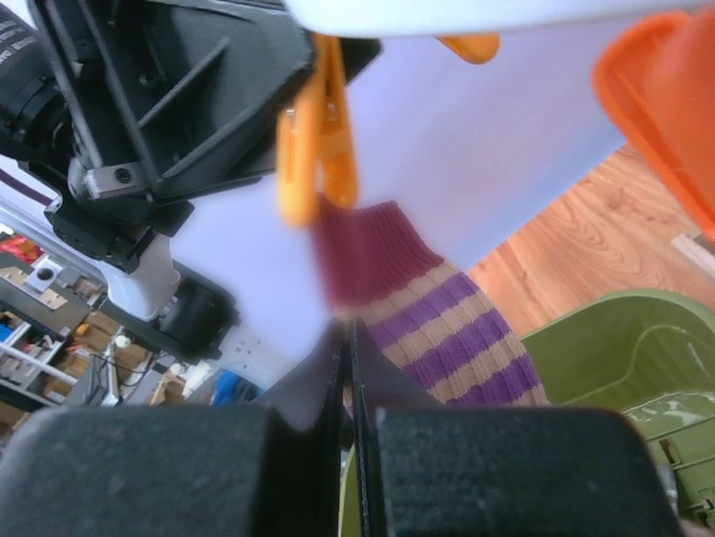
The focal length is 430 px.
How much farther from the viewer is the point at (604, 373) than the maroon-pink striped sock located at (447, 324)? approximately 25.1 centimetres
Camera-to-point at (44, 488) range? approximately 3.0 centimetres
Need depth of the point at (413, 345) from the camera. approximately 15.9 centimetres
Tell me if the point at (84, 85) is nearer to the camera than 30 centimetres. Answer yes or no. yes
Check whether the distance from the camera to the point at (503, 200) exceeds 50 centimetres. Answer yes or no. yes
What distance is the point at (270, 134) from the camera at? approximately 15.4 centimetres
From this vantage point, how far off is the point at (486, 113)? approximately 73.4 centimetres
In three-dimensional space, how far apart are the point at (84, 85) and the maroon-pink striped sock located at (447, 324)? approximately 16.5 centimetres
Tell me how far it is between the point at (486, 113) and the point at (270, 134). approximately 66.9 centimetres
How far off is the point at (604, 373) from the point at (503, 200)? approximately 45.8 centimetres
